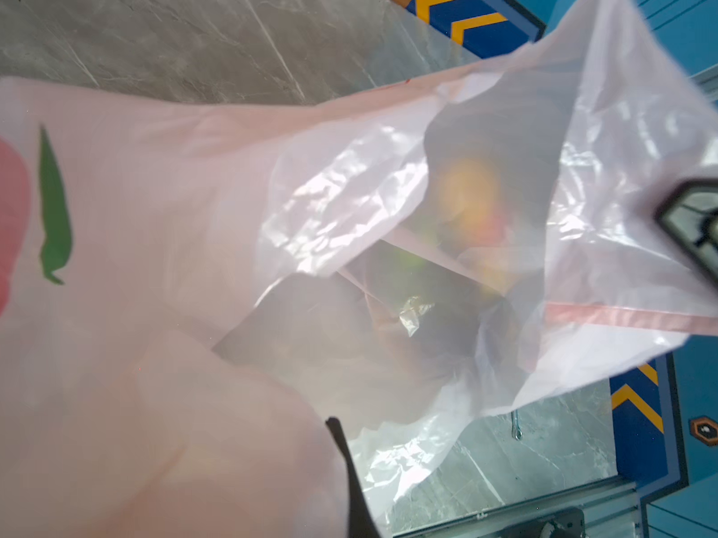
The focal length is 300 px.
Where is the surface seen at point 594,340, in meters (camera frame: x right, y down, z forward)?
(0.101, 0.029, 0.145)

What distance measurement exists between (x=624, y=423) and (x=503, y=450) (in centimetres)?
40.0

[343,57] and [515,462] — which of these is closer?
[343,57]

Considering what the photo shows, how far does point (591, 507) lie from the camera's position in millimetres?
609

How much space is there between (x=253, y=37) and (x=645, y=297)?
42.3cm

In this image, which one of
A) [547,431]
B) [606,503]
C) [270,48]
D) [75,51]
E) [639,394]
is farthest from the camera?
[639,394]

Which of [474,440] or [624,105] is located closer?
[624,105]

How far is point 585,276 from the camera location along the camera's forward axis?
13.8 centimetres

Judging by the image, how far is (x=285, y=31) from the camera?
374 millimetres

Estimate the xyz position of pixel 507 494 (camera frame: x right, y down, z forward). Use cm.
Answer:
(22.1, 32.0, 49.2)

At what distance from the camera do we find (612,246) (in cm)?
13.5

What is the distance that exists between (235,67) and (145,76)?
0.098 metres

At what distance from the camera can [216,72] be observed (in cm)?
32.0

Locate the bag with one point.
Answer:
(184, 233)

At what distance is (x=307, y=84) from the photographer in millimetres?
382

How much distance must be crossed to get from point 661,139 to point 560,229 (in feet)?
0.129

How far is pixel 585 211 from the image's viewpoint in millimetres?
133

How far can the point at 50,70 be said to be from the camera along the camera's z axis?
23.8cm
